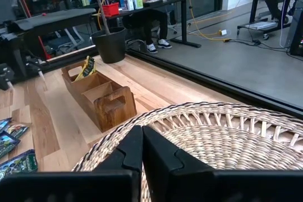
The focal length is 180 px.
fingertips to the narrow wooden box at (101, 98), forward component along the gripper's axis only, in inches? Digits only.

7.6

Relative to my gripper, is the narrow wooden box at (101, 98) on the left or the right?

left

